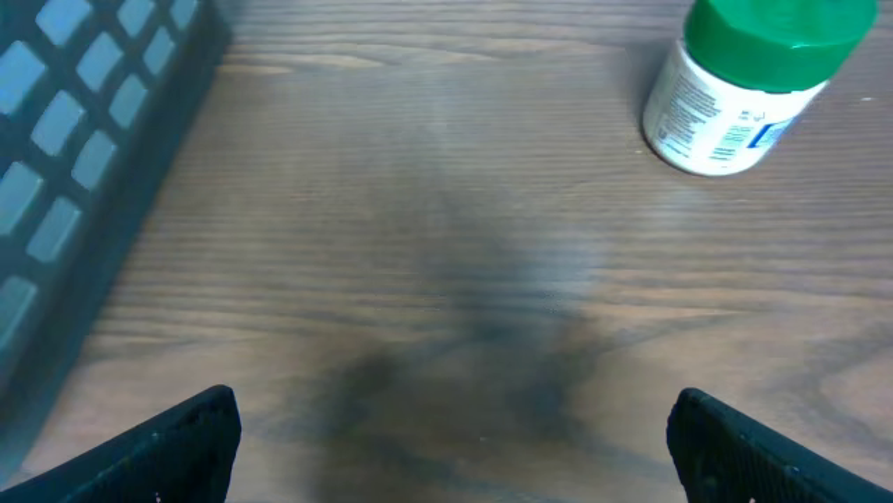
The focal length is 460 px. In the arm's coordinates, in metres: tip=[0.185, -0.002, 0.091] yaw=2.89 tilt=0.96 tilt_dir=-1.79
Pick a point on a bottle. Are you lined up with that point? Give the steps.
Bottle: pixel (761, 50)
Where the gripper would land if lowered vertically: (457, 456)
Offset right in the image ≈ 0.123 m
Offset up in the image ≈ 0.141 m
Image right, in the arm's axes = (cos(yaw), sin(yaw)) = (cos(2.89), sin(2.89)) = (-0.969, 0.249)
Image up, in the arm's axes = (-sin(yaw), cos(yaw)) = (-0.249, -0.969)
Move = offset right · image right + offset up · image up = 0.123 · (-0.969, 0.249) + 0.141 · (-0.249, -0.969) = (-0.154, -0.106) m
Goal = tip + move = (0.185, -0.002) + (-0.154, -0.106) = (0.031, -0.108) m
Length of the move = √((-0.154)² + (-0.106)²) = 0.187 m
Lined up (within 0.02 m)? 0.187 ≥ 0.02, so no
